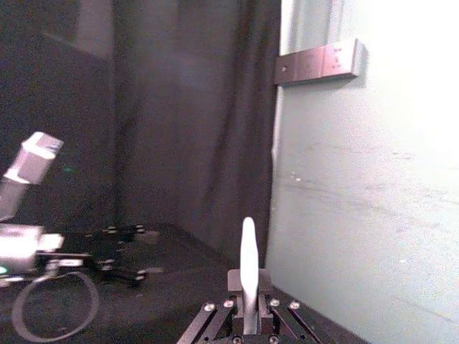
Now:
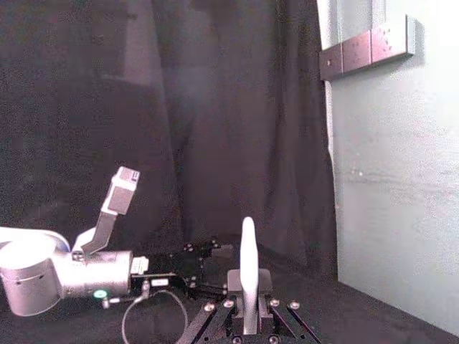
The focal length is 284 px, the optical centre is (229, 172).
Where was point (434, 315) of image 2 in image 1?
[341, 315]
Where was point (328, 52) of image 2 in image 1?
[284, 59]
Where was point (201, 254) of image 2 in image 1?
[121, 238]
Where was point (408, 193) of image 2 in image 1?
[336, 202]
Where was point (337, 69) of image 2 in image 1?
[290, 77]
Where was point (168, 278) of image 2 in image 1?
[81, 259]
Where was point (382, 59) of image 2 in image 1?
[330, 75]
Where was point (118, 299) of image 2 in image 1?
[21, 278]
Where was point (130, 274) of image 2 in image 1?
[36, 251]
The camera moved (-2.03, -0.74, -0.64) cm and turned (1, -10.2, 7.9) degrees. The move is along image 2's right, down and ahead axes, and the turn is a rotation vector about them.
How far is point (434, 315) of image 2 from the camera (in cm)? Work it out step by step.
Same point in image 1: (341, 315)
Lens distortion: small
Corrected for the turn = (341, 315) rotated by (-1, 10.2, -7.9) degrees = (428, 314)
Disparity in x = 428 − 434 = -6 px, too small to triangulate
Depth ≈ 68.0 cm
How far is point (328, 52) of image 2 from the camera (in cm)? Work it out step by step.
Same point in image 1: (284, 59)
Lens distortion: small
Corrected for the turn = (284, 59) rotated by (-1, 10.2, -7.9) degrees = (321, 49)
Disparity in x = 321 − 328 = -7 px, too small to triangulate
Depth ≈ 81.9 cm
